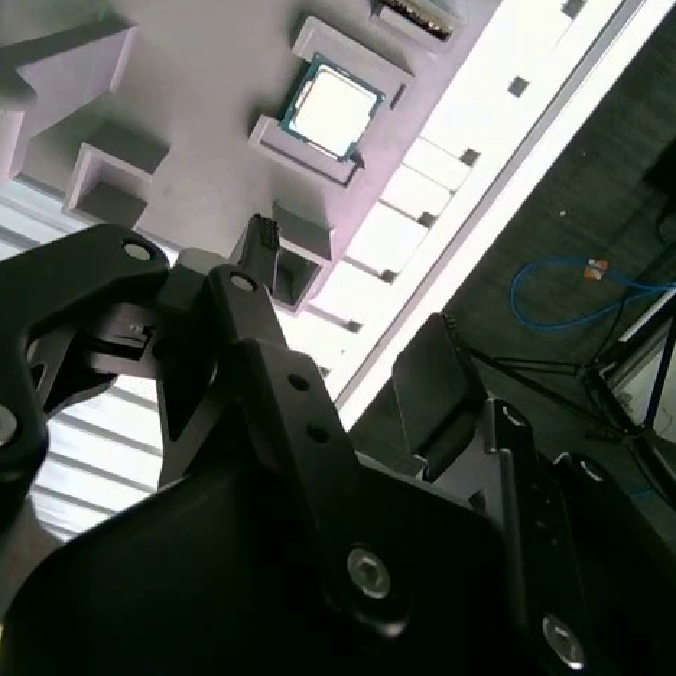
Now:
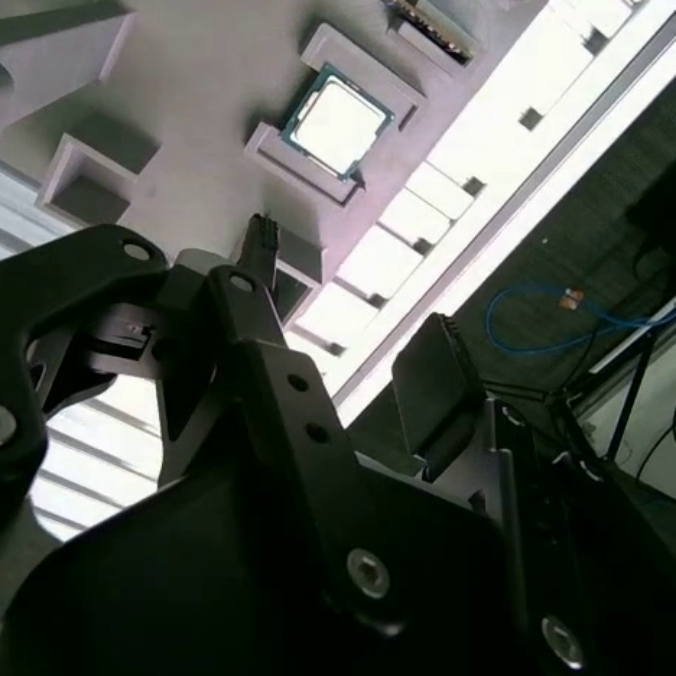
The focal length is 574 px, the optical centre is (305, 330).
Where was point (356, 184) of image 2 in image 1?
[355, 164]
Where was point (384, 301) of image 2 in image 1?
[395, 275]
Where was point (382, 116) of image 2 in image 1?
[373, 97]
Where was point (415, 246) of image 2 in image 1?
[419, 219]
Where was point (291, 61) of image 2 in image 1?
[283, 55]
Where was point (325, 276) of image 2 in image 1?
[335, 256]
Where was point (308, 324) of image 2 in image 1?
[322, 303]
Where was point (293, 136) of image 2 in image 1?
[292, 125]
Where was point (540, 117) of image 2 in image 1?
[526, 84]
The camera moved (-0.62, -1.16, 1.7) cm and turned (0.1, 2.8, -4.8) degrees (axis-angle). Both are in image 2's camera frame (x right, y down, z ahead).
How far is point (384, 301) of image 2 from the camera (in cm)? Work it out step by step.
Match in image 1: (395, 275)
Lens distortion: small
Corrected for the turn = (395, 275) rotated by (-0.1, -2.8, 4.8) degrees = (371, 283)
Disparity in y = 283 - 301 = -18 px
Pixels from centre = 283 - 330 = -47 px
Depth = (focal length * move down - pixels from centre * move ahead) / disparity = (574 * (-1.16) - (-47) * 1.7) / (-18) = (-665.84 - (-79.9)) / (-18) = -585.94 / (-18) = 32.6 cm
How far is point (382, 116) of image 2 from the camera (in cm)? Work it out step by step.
Match in image 1: (373, 97)
Lens distortion: small
Corrected for the turn = (373, 97) rotated by (-0.1, -2.8, 4.8) degrees = (364, 105)
Disparity in x = 364 - 382 = -18 px
Pixels from centre = 364 - 305 = 59 px
Depth = (focal length * move right - pixels from centre * move ahead) / disparity = (574 * (-0.62) - 59 * 1.7) / (-18) = (-355.88 - 100.3) / (-18) = -456.18 / (-18) = 25.3 cm
